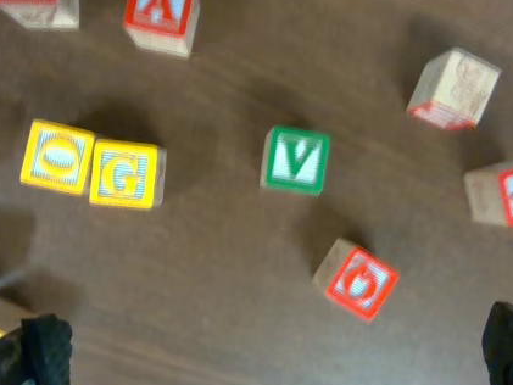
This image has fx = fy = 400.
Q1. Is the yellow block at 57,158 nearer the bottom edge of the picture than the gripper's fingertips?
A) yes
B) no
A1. B

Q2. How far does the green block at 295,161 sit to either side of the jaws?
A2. right by 0.6 inches

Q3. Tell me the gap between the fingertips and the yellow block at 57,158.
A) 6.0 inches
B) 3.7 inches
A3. A

